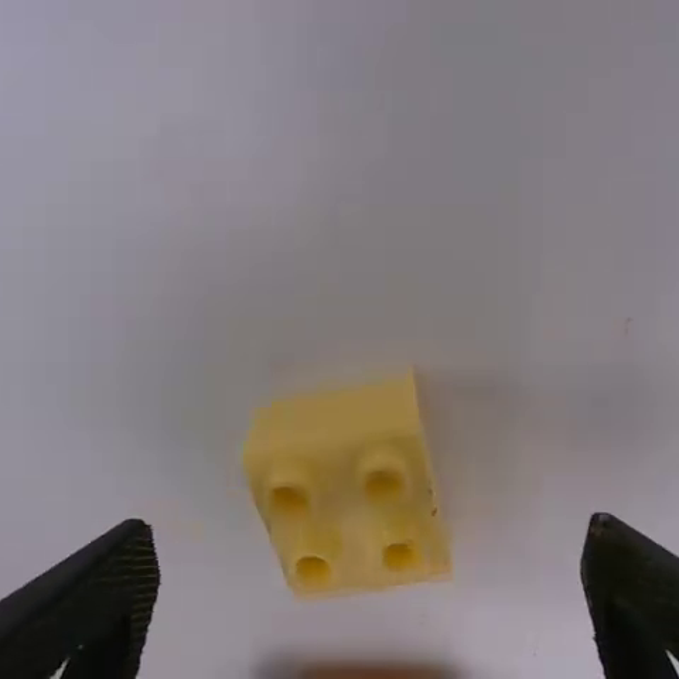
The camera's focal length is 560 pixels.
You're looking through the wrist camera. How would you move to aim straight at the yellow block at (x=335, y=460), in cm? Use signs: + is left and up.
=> 0.5, 1.7
